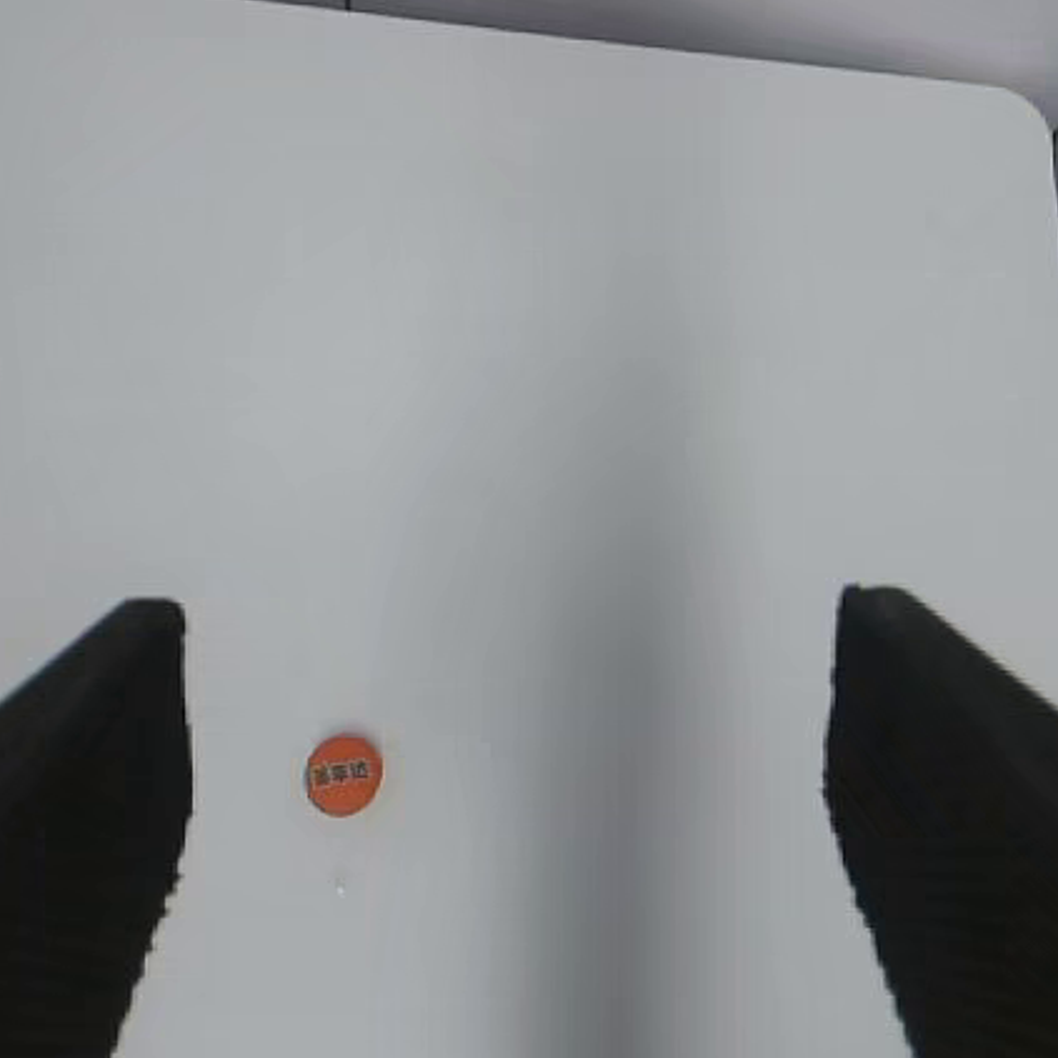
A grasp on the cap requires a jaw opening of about 30 mm.
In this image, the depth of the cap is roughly 486 mm.
